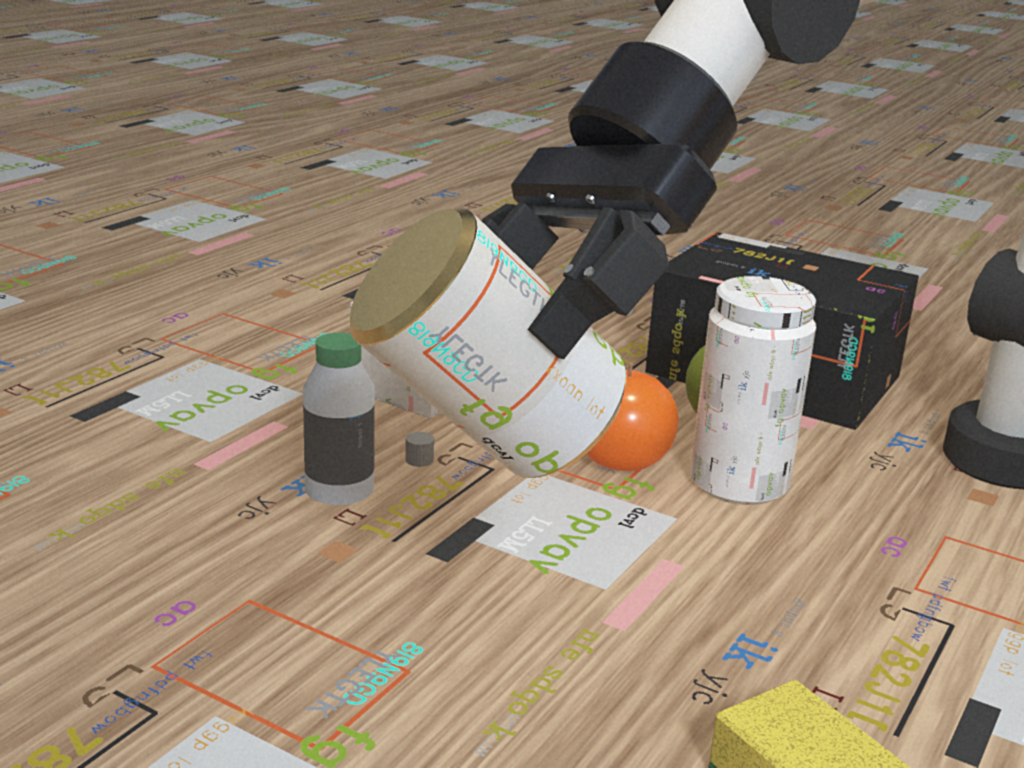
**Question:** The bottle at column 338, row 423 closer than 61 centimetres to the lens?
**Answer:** nope

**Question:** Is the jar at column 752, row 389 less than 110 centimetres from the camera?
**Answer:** yep

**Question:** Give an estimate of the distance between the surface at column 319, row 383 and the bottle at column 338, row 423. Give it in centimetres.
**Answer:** Around 2.9 centimetres.

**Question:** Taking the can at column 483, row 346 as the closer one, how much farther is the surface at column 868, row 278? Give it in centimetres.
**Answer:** By about 52.7 centimetres.

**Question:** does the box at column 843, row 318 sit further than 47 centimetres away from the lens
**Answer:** yep

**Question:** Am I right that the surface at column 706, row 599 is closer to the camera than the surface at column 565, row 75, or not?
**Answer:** yep

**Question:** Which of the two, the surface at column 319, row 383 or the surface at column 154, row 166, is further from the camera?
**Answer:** The more distant is the surface at column 154, row 166.

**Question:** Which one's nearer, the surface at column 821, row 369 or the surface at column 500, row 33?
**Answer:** The surface at column 821, row 369 is nearer the lens.

